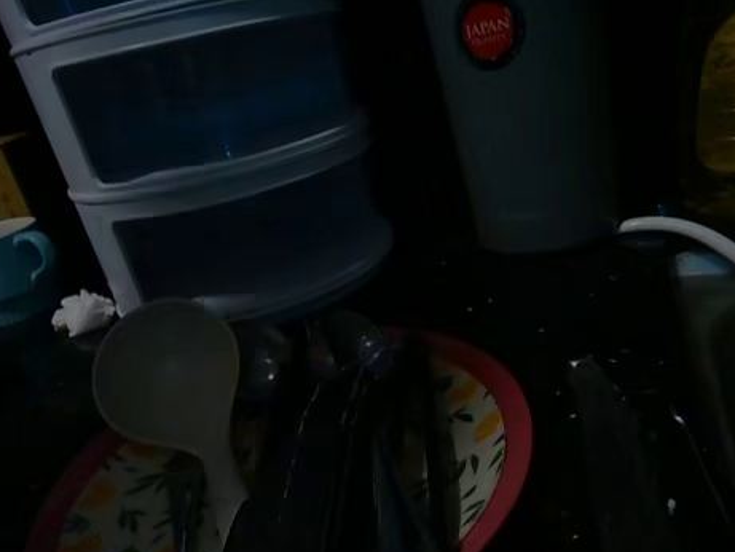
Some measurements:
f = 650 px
[request] Of the two, the spot at pixel 507,466 and the spot at pixel 120,449, which is closest to the camera?
1. the spot at pixel 120,449 2. the spot at pixel 507,466
[reply] 2.
[request] Which of the spot at pixel 643,463 and the spot at pixel 129,144 is the camera farther from?
1. the spot at pixel 643,463 2. the spot at pixel 129,144
[reply] 2.
[request] Of the two, the spot at pixel 15,260 and the spot at pixel 474,94, which one is farther back?
1. the spot at pixel 474,94 2. the spot at pixel 15,260
[reply] 2.
[request] What's the z-distance of the spot at pixel 32,88 from the camera?
1. 6.3 centimetres 2. 12.0 centimetres 3. 42.8 centimetres 4. 22.7 centimetres
[reply] 3.
